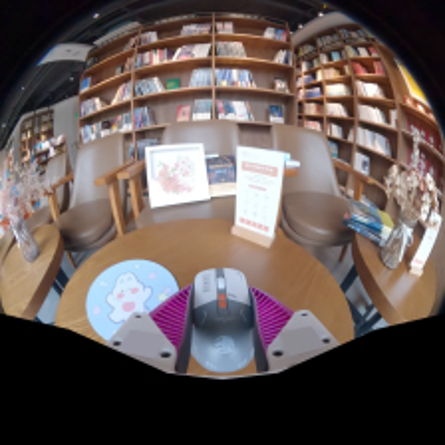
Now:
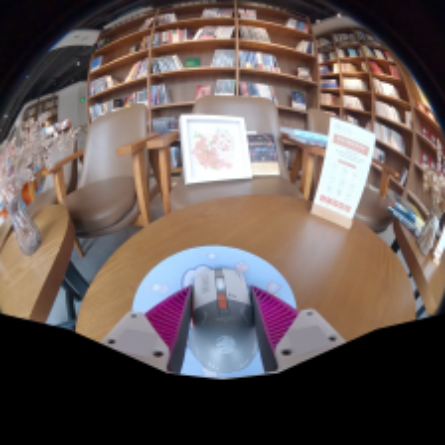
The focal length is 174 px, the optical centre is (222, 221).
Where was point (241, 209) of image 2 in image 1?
[172, 232]
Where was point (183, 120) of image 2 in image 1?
[147, 151]
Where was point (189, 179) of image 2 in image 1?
[154, 204]
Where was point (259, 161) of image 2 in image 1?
[218, 183]
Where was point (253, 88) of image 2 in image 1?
[229, 106]
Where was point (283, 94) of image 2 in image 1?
[260, 109]
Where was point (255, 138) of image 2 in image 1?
[215, 160]
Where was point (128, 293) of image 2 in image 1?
[87, 286]
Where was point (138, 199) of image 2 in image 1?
[114, 220]
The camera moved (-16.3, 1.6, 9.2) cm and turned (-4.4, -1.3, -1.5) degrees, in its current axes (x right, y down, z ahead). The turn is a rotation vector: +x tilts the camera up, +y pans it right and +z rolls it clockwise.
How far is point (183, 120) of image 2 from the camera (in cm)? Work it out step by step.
Same point in image 1: (147, 151)
Lens distortion: too large to triangulate
Depth ≈ 58.8 cm
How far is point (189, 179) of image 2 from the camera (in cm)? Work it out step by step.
Same point in image 1: (154, 204)
Lens distortion: too large to triangulate
Depth ≈ 64.8 cm
